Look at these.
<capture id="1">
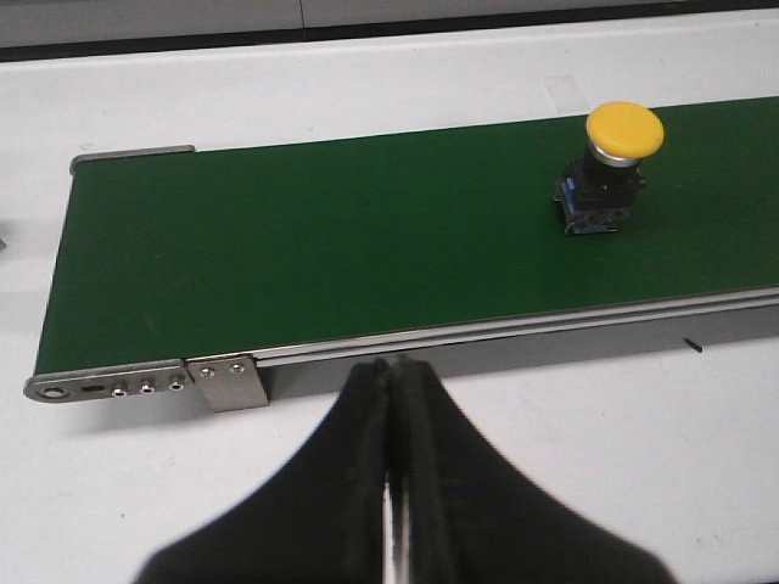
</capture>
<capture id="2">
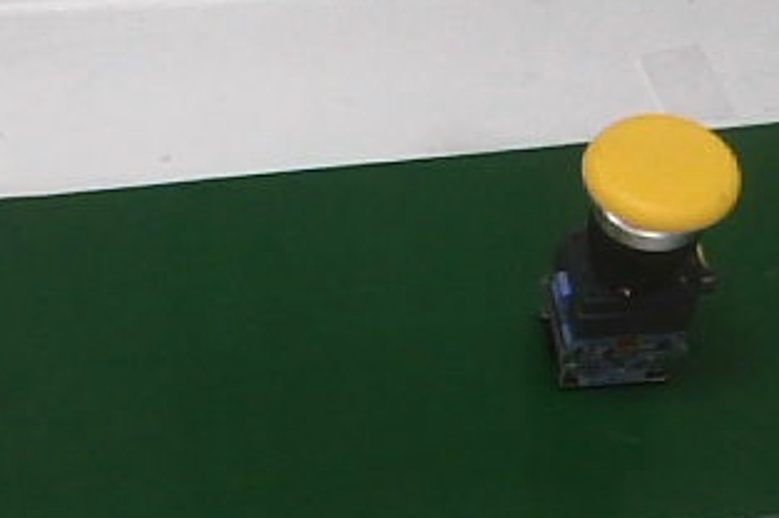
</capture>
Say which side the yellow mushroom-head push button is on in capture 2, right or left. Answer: Right.
